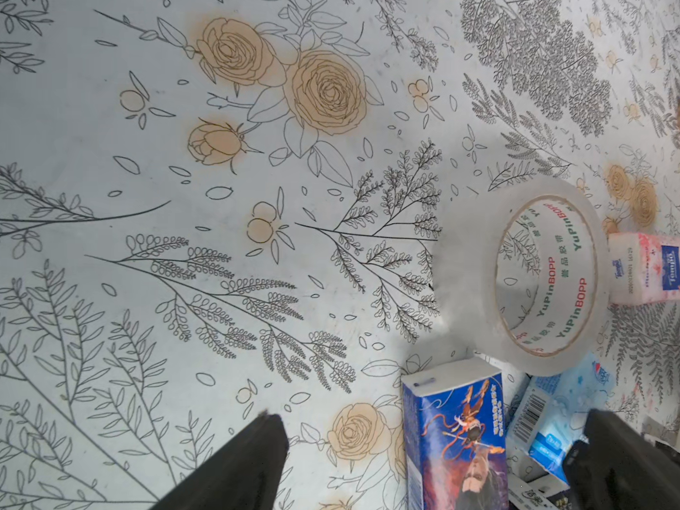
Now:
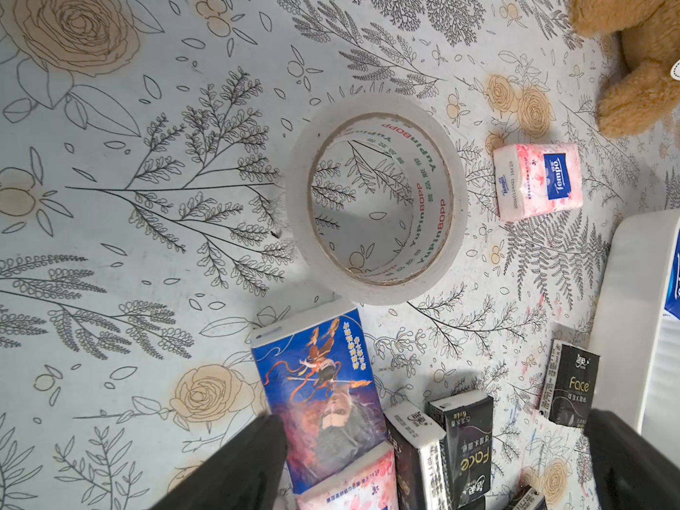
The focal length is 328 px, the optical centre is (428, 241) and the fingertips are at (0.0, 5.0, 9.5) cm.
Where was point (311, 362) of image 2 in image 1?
[463, 420]
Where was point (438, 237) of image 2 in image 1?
[577, 314]
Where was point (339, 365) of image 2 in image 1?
[483, 427]
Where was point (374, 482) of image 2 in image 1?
out of view
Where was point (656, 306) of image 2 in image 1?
out of view
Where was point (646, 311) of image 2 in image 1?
out of view
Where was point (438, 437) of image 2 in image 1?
out of view
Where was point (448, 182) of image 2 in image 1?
[594, 264]
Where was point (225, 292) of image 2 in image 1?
[386, 335]
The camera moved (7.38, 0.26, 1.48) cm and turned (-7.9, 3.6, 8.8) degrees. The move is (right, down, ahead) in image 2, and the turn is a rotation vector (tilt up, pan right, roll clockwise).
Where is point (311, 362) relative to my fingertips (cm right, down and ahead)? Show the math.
In image 1: (463, 420)
Lens distortion: small
Without the rotation = (463, 420) rotated by (7.9, -3.6, -8.8) degrees = (463, 359)
Parallax in x = 463 - 311 = 152 px
Pixels from centre = 463 - 428 = 35 px
Depth = (focal length * move right - pixels from centre * move ahead) / parallax = (328 * 7.38 - 35 * 1.48) / 152 = (2420.64 - 51.8) / 152 = 2368.84 / 152 = 15.6 cm
Right of the camera: about -5.6 cm
Down from the camera: about 5.4 cm
Offset = (right, down, depth) - fingertips = (-5.6, 5.4, 15.6) - (0.0, 5.0, 9.5) = (-5.6, 0.4, 6.1) cm
Would closing now pinch that exact spot? no
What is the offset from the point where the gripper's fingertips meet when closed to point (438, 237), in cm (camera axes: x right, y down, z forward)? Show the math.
In image 1: (577, 314)
Lens distortion: small
Without the rotation = (577, 314) rotated by (7.9, -3.6, -8.8) degrees = (556, 246)
Parallax in x = 556 - 438 = 118 px
Pixels from centre = 556 - 428 = 128 px
Depth = (focal length * move right - pixels from centre * move ahead) / parallax = (328 * 7.38 - 128 * 1.48) / 118 = (2420.64 - 189.44) / 118 = 2231.2 / 118 = 18.9 cm
Right of the camera = (x - centre x) * depth / focal length = (438 - 428) * 18.9 / 328 = 0.6 cm
Down from the camera = (y - centre y) * depth / focal length = (237 - 241) * 18.9 / 328 = -0.2 cm
Offset = (right, down, depth) - fingertips = (0.6, -0.2, 18.9) - (0.0, 5.0, 9.5) = (0.6, -5.2, 9.4) cm
Would closing now pinch that exact spot? no
